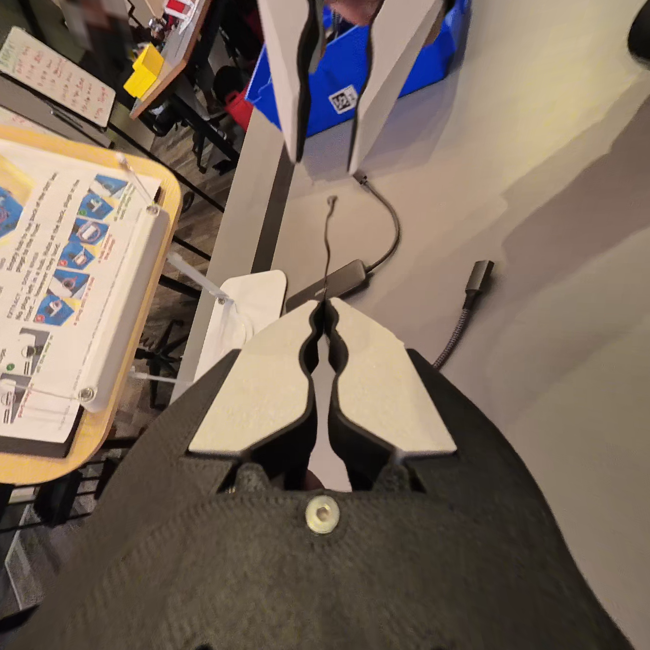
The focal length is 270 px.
Q: If I'm looking through this camera, how far away is the surface at (x=628, y=474)?
A: 171 millimeters from the camera.
Q: If I'm looking through this camera, how far away is the surface at (x=354, y=51)?
A: 332 millimeters from the camera.
Q: If I'm looking through this camera, how far away is the surface at (x=91, y=575)?
A: 45 millimeters from the camera.
Q: If I'm looking through this camera, how far away is the surface at (x=247, y=40)?
A: 2402 millimeters from the camera.
Q: If I'm looking through this camera, how far away is the surface at (x=386, y=63)?
A: 108 millimeters from the camera.
Q: If I'm looking through this camera, how far away is the surface at (x=310, y=44)?
A: 116 millimeters from the camera.
Q: Depth reading at the surface at (x=588, y=119)?
A: I'd estimate 242 millimeters.
